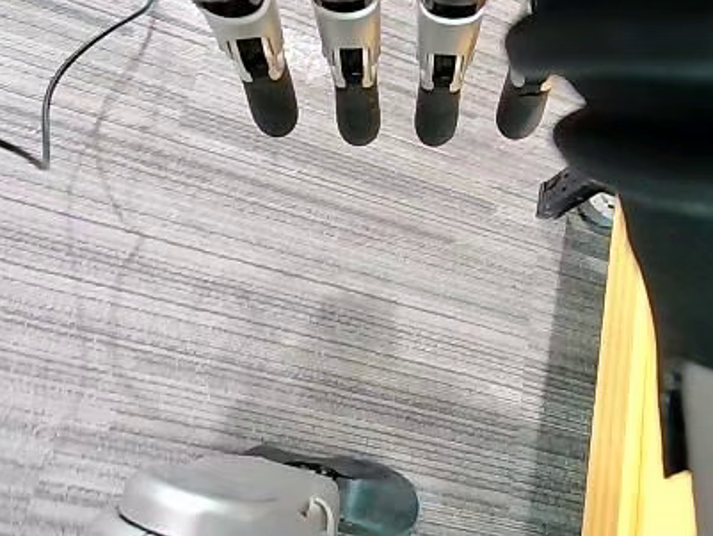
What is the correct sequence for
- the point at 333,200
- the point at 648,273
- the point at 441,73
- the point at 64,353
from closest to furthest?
the point at 648,273 → the point at 441,73 → the point at 64,353 → the point at 333,200

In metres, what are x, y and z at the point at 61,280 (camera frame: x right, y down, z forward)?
(-0.292, 0.010, 0.571)

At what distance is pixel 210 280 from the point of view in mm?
593

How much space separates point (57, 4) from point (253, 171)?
0.29 metres

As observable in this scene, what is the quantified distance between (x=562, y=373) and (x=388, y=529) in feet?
0.88

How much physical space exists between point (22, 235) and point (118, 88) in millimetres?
188

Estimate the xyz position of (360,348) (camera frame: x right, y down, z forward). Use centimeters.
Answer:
(0.5, 8.7, 60.4)

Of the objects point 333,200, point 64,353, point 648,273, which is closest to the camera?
point 648,273

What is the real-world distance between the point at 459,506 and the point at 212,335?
0.32 metres

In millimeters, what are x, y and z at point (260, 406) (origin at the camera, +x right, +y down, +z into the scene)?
(-96, 140, 575)

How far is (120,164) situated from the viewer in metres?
0.60

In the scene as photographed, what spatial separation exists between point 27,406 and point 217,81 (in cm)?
39.0

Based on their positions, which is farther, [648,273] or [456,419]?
[456,419]

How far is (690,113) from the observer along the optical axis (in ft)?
0.15

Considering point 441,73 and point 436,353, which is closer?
point 441,73

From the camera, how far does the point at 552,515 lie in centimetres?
60.2

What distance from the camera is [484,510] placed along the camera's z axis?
589mm

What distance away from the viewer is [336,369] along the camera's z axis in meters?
0.59

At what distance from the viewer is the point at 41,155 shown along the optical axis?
1.946ft

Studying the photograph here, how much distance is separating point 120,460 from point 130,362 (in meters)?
0.09

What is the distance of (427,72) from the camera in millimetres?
160

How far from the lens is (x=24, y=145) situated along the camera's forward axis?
0.59 metres

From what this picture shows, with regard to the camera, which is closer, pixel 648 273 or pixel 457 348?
pixel 648 273
